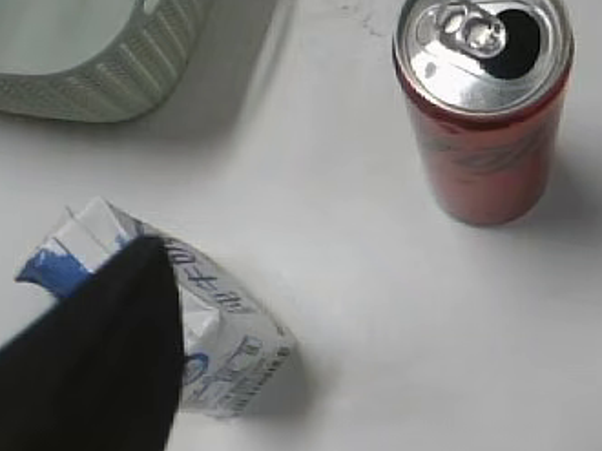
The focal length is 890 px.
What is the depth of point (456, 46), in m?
0.27
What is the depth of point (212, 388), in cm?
31.4
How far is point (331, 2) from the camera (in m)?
0.43
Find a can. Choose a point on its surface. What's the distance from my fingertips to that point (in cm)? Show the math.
Where the fingertips would meet: at (416, 305), depth ~ 12.1 cm
Can: at (484, 46), depth ~ 26.9 cm
Forward = object depth - fingertip depth = 26.9 - 12.1 = 14.8 cm
Right of the fingertips ~ 1.9 cm
Down from the fingertips ~ -4.7 cm
Straight-line distance = sqrt(forward**2 + right**2 + down**2) = sqrt(14.8**2 + 1.9**2 + (-4.7)**2) = 15.6 cm
